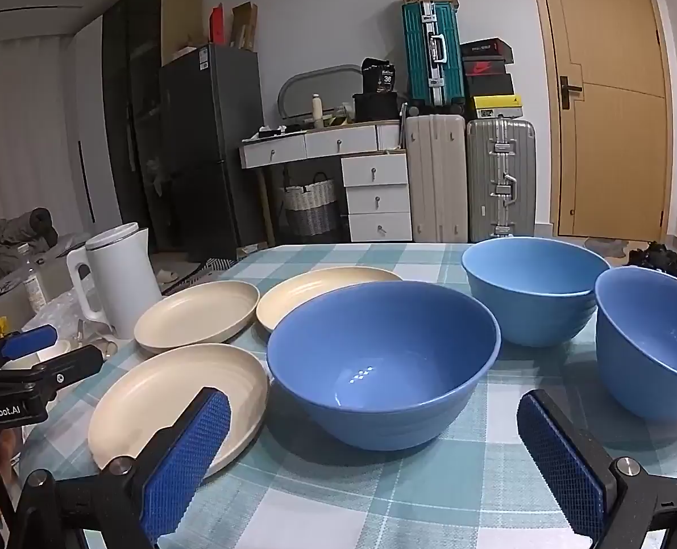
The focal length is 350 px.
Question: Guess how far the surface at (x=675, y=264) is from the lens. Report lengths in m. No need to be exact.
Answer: 1.31 m

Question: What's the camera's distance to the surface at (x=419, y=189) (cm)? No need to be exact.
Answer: 192 cm

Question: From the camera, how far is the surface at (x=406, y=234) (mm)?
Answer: 2071 mm

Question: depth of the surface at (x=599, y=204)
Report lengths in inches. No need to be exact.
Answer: 87 in

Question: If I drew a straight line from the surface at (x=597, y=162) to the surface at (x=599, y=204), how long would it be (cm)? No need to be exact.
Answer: 35 cm

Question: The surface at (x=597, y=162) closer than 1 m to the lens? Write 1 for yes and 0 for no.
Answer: 0

